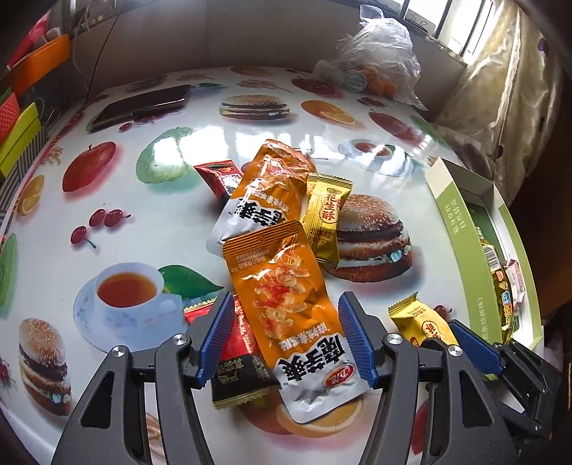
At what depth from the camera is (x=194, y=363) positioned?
0.066m

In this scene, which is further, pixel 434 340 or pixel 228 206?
pixel 228 206

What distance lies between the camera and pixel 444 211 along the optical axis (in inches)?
7.62

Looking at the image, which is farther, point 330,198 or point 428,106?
point 428,106

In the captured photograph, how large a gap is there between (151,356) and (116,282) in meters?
0.086

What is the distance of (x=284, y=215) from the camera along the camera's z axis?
155 millimetres

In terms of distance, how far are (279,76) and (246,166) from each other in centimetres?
28.9

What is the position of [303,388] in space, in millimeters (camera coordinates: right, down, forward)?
(11, 86, 107)

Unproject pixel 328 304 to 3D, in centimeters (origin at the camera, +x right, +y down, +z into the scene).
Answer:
(2.7, 3.9, 12.9)

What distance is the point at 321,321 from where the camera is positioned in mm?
122

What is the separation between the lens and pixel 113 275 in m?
0.122

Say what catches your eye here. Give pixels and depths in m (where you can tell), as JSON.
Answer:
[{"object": "worktop", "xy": [171, 199], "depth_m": 0.161}, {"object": "plastic bag", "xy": [379, 60]}, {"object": "phone", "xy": [143, 106], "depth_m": 0.223}]

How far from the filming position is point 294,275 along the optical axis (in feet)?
0.427

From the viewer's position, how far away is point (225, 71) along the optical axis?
1.073 ft

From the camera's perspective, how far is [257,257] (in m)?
0.131

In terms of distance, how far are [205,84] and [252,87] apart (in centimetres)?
8.3

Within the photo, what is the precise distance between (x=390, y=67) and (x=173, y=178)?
42.0 cm

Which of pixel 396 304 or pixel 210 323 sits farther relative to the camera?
pixel 396 304
